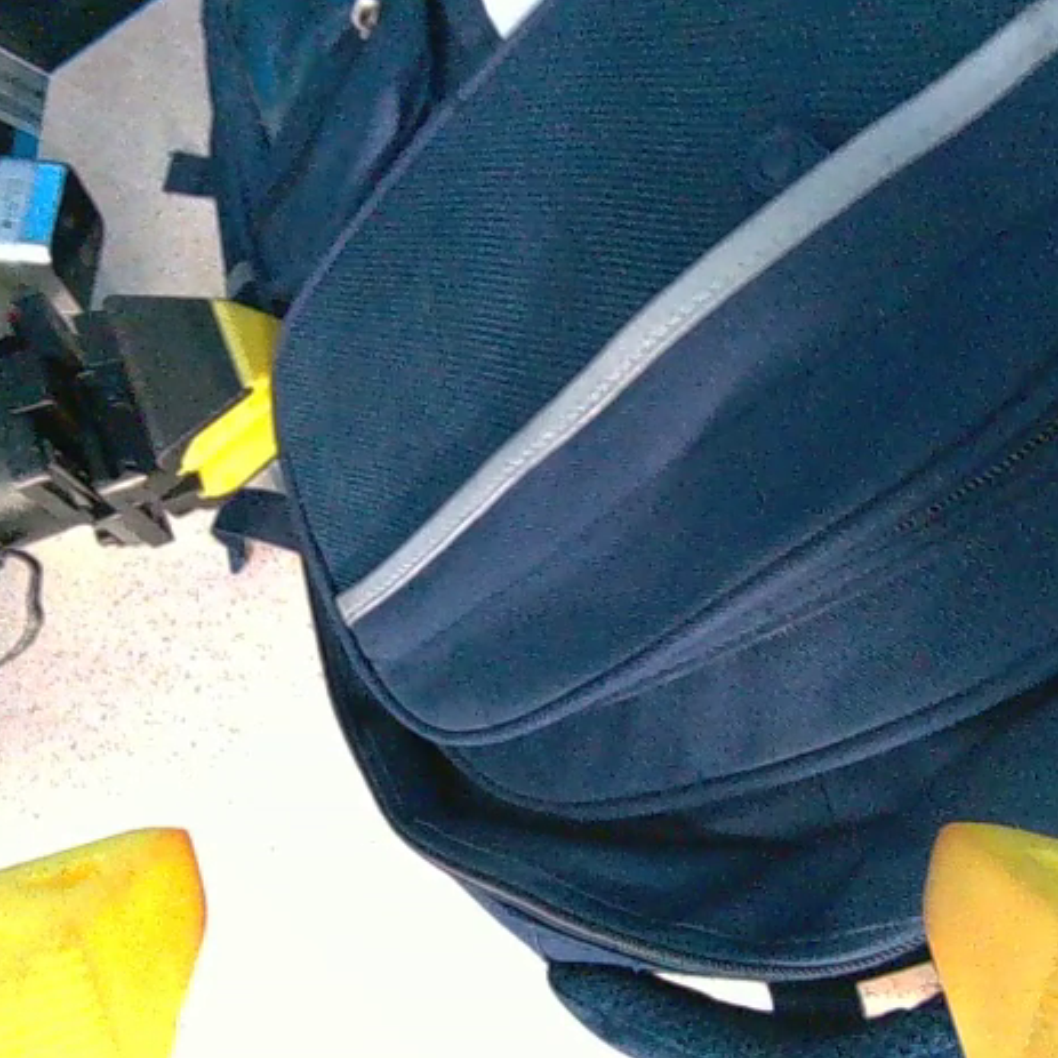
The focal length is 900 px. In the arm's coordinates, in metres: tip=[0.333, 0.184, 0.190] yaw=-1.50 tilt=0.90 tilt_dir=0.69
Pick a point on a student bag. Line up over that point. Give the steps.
Student bag: at (730, 442)
Where the gripper would land: (890, 814)
Offset right in the image ~ -0.012 m
Offset up in the image ~ 0.071 m
Image right, in the arm's axes = (cos(yaw), sin(yaw)) = (cos(-1.50), sin(-1.50)) = (0.071, -0.997)
Image up, in the arm's axes = (-sin(yaw), cos(yaw)) = (0.997, 0.071)
Move = offset right * image right + offset up * image up = -0.012 * (0.071, -0.997) + 0.071 * (0.997, 0.071) = (0.070, 0.017) m
Goal = tip + move = (0.333, 0.184) + (0.070, 0.017) = (0.403, 0.201) m
Distance to move = sqrt(0.070**2 + 0.017**2) = 0.072 m
Lined up before the move (within 0.02 m)? 0.072 >= 0.02, so no
